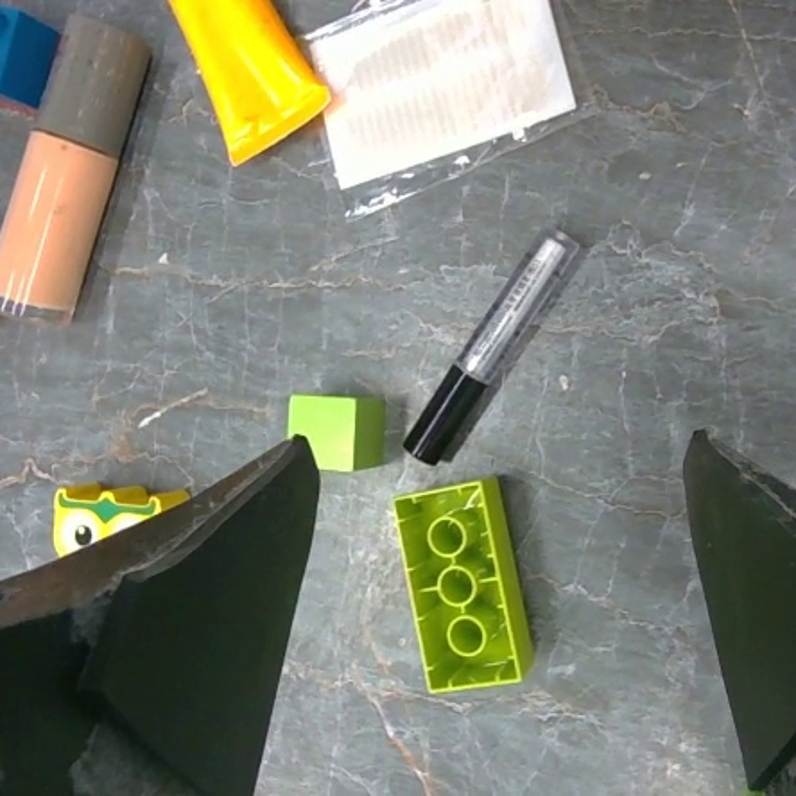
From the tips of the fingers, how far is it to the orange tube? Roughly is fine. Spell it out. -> Twenty centimetres.
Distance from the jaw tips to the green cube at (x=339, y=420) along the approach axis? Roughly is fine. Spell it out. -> Seven centimetres.
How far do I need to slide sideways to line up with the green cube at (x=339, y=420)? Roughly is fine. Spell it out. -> Five centimetres to the left.
